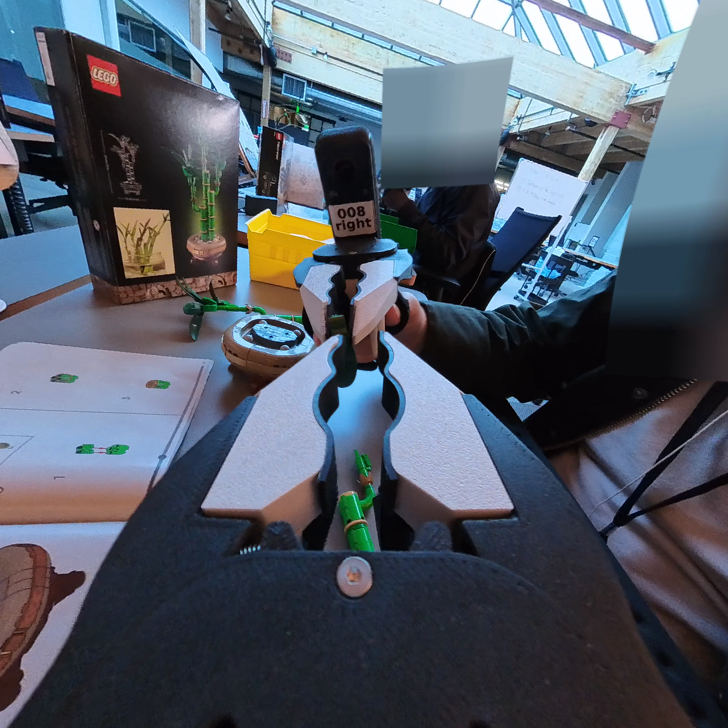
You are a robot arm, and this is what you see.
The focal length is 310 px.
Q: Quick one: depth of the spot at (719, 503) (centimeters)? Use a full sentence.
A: The range from the camera to the spot at (719, 503) is 25.8 centimeters.
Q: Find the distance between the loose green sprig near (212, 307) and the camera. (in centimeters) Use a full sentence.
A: The z-distance from the camera to the loose green sprig near (212, 307) is 39.2 centimeters.
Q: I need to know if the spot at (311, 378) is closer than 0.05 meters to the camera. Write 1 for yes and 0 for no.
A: 0
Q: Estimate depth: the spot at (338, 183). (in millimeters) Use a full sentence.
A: Seen from the camera, the spot at (338, 183) lies at a depth of 247 millimeters.
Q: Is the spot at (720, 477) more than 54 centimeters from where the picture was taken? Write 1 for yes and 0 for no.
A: 0
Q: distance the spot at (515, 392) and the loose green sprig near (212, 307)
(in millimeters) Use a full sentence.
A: The spot at (515, 392) and the loose green sprig near (212, 307) sit about 423 millimeters from each other.
